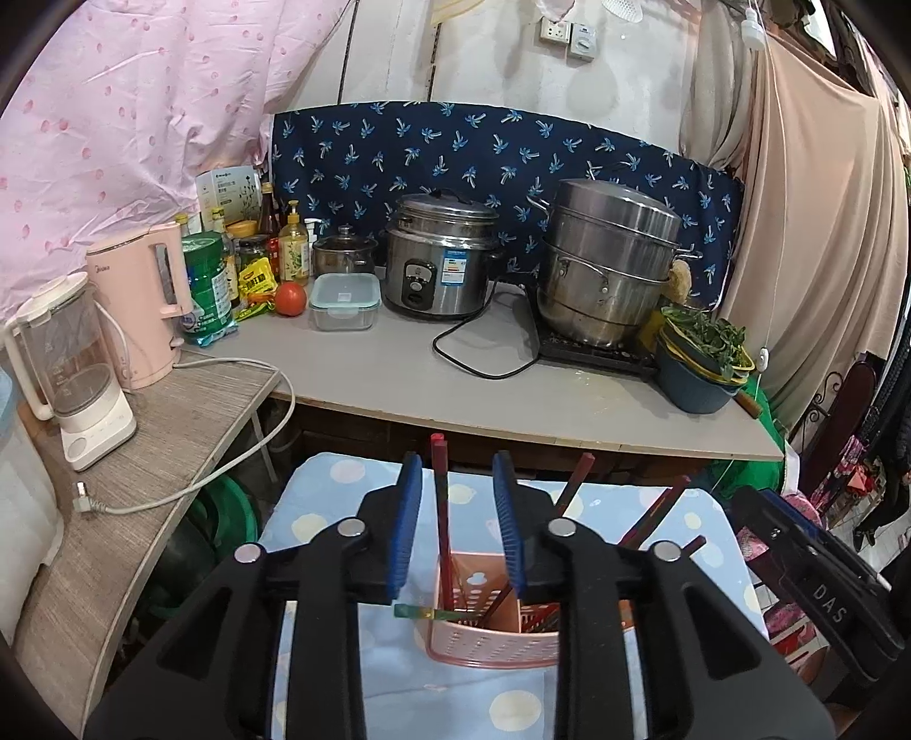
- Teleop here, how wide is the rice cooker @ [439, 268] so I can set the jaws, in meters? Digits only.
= 0.225
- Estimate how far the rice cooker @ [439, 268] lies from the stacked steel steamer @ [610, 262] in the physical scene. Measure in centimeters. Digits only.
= 33.7
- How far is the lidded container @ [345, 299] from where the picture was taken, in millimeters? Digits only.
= 667
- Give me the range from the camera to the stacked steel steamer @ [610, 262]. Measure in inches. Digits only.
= 22.7
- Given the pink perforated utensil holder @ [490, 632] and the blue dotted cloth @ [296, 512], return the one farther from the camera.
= blue dotted cloth
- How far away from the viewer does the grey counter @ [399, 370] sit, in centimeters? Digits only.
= 60.6
